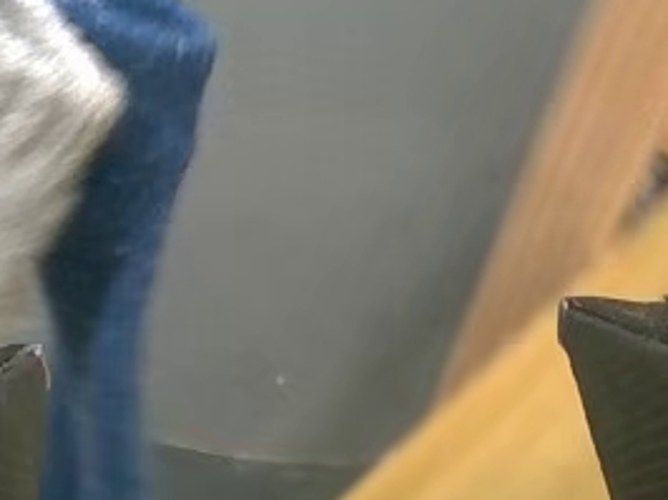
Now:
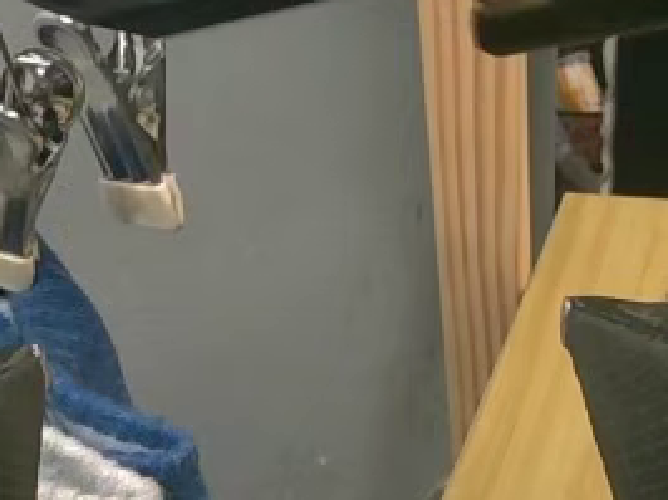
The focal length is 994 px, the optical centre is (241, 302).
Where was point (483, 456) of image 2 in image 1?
[487, 396]
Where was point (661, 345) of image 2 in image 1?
on the gripper
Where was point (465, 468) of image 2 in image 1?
[463, 400]
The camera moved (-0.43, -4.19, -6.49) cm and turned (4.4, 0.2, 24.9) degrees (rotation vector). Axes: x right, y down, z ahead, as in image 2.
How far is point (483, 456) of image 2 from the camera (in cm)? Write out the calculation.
In image 1: (487, 396)
Lens distortion: small
Corrected for the turn = (487, 396) rotated by (-4.4, -0.2, -24.9) degrees = (518, 358)
Disparity in y = 358 − 456 = -98 px
Pixels from centre = 358 − 302 = 56 px
Depth = (focal length × move down − pixels from centre × move ahead) ÷ disparity = (994 × (-4.19) − 56 × (-6.49)) ÷ (-98) = (-4164.86 − (-363.44)) ÷ (-98) = -3801.42 ÷ (-98) = 38.8 cm
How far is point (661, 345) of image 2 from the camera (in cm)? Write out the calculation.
In image 1: it moves with the camera, so can't triangulate
Estimated depth ≈ 8.5 cm
